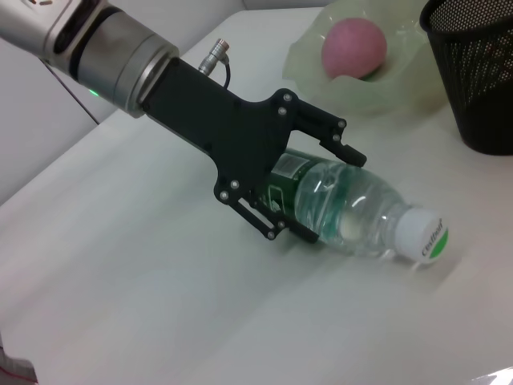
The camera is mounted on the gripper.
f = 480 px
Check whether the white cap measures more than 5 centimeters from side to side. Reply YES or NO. NO
